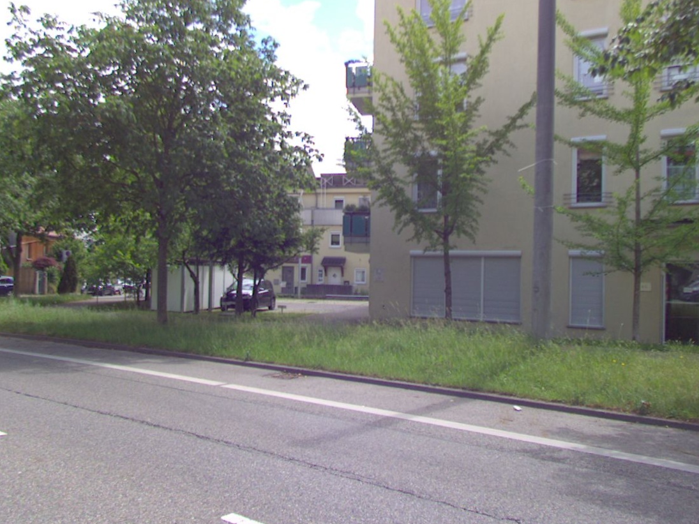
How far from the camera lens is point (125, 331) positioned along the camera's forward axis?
1410 cm

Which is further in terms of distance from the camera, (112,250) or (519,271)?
(112,250)

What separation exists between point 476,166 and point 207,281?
15641mm

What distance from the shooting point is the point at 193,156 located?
12451mm

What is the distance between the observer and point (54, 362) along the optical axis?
10.8 metres

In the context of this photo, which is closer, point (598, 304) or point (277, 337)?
point (277, 337)

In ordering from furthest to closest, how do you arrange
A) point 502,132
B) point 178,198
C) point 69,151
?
point 502,132, point 69,151, point 178,198

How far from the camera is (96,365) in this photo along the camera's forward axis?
34.9ft

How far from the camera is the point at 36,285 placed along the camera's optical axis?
45.9 m

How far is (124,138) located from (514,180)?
11.4m

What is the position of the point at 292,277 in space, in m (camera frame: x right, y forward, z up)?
(-4.71, 51.83, -1.22)

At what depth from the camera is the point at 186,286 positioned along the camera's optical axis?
26065mm

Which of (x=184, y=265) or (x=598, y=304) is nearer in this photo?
(x=598, y=304)

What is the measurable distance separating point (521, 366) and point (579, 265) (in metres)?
9.61

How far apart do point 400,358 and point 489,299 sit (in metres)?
9.39

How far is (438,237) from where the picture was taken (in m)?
17.5

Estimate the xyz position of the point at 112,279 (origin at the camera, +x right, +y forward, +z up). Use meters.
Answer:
(-10.15, 26.87, -0.72)

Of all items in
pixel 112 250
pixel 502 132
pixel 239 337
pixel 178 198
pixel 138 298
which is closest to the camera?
pixel 239 337

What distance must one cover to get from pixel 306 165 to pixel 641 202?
718 centimetres

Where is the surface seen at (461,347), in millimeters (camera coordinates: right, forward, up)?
(1852, 10666, -1380)

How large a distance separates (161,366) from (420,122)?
370 inches

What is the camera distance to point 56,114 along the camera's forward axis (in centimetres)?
1187

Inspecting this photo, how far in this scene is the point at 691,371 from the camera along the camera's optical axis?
8.67m
